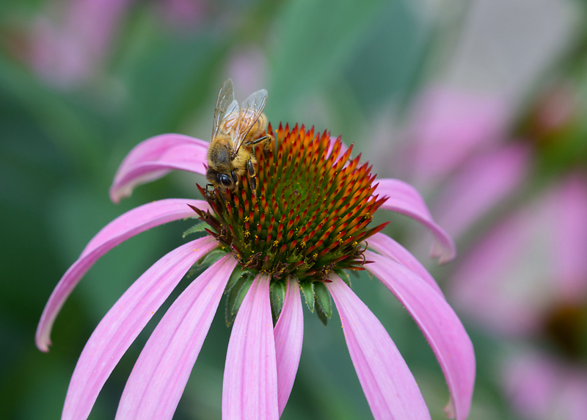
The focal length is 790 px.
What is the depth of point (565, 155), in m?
0.15
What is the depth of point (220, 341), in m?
0.15
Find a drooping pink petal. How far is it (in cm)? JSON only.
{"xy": [106, 244], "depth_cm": 9.8}
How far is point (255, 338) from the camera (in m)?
0.09
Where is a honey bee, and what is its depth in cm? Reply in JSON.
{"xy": [235, 139], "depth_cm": 10.8}
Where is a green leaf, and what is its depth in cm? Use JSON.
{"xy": [237, 297], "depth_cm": 9.7}
